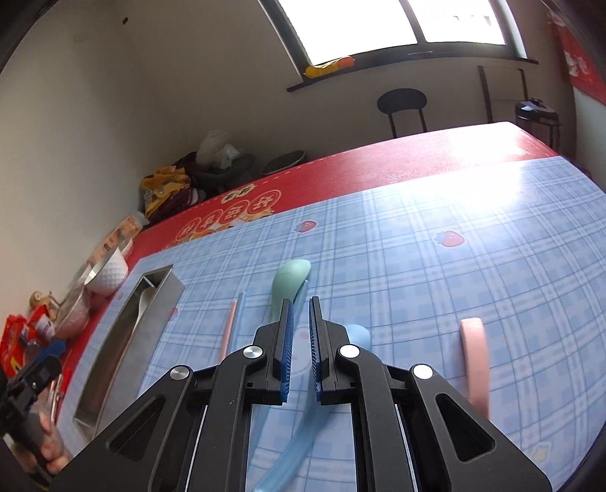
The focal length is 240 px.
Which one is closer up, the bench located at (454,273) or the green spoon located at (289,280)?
bench

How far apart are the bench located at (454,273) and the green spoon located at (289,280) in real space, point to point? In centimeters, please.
15.0

